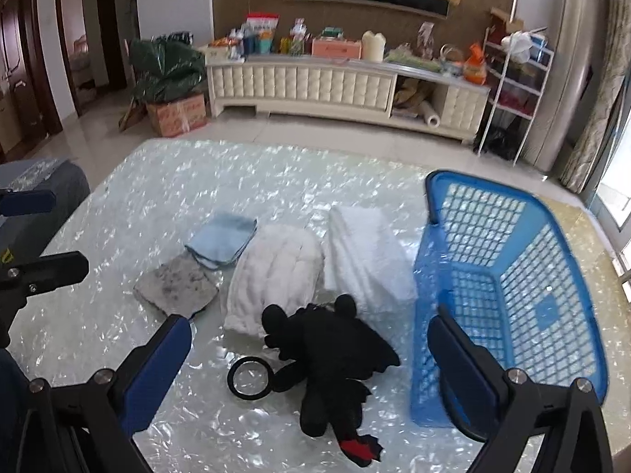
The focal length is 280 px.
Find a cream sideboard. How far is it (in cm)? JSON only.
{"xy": [348, 90], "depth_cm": 142.5}
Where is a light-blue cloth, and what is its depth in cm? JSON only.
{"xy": [220, 241], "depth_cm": 36.1}
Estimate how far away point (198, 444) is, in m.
0.194
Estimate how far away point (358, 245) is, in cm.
29.7
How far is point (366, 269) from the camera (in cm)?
28.2
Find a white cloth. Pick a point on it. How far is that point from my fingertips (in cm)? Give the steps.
Where the fingertips would meet: at (312, 313), depth ≈ 12.9 cm
White cloth: at (279, 268), depth ≈ 31.3 cm
Forward = object depth - fingertip depth = 31.3 - 12.9 = 18.4 cm
Right of the fingertips ≈ -3.6 cm
Down from the fingertips ≈ 0.0 cm
Distance = sqrt(forward^2 + right^2 + down^2) = sqrt(18.4^2 + (-3.6)^2 + 0.0^2) = 18.7 cm
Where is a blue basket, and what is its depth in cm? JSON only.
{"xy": [496, 258], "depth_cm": 31.7}
